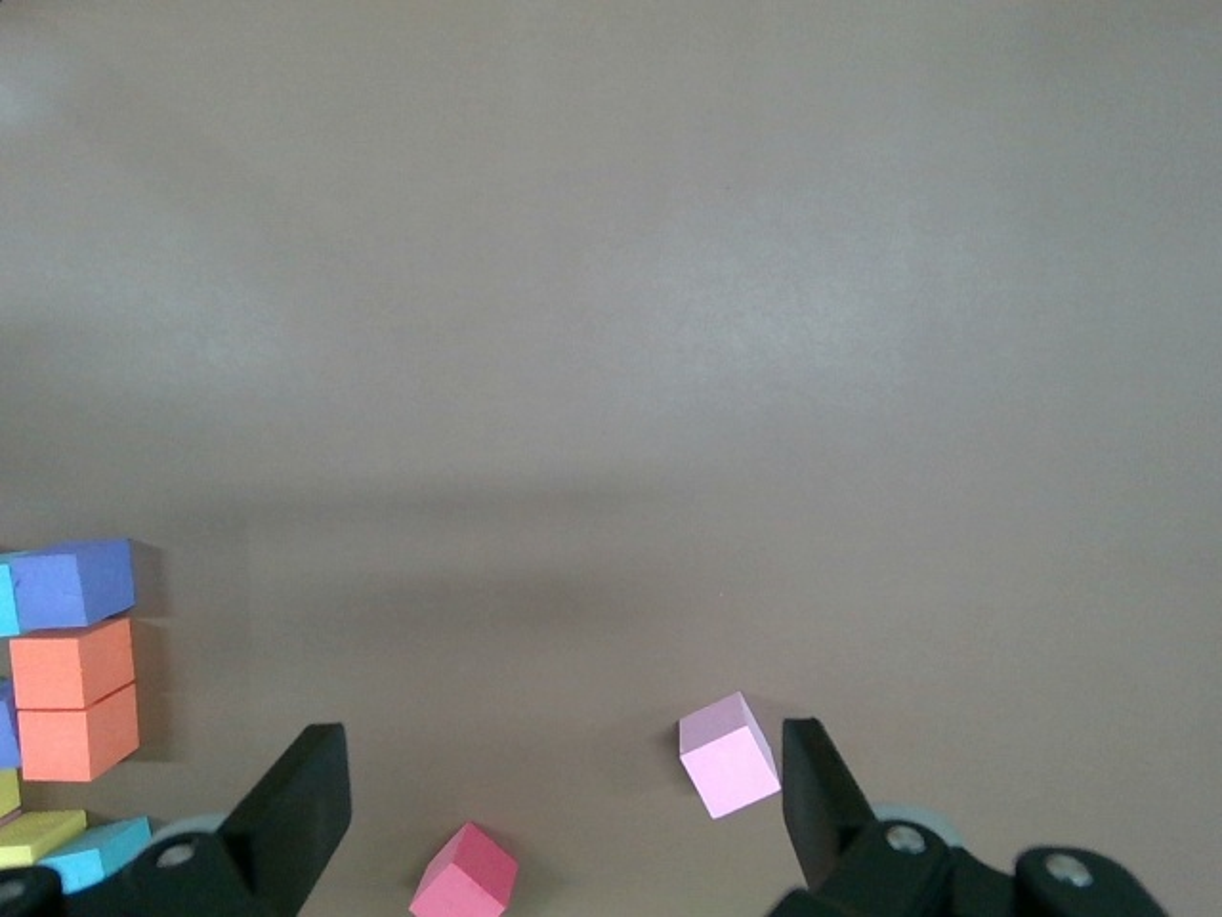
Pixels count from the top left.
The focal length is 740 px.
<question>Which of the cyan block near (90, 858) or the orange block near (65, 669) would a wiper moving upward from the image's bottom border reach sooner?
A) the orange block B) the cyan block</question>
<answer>B</answer>
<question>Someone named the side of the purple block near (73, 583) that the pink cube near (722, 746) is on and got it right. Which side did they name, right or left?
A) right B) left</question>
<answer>A</answer>
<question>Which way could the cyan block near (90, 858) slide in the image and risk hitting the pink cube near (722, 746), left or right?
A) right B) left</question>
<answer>A</answer>
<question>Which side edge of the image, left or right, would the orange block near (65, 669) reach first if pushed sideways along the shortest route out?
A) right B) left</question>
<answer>B</answer>
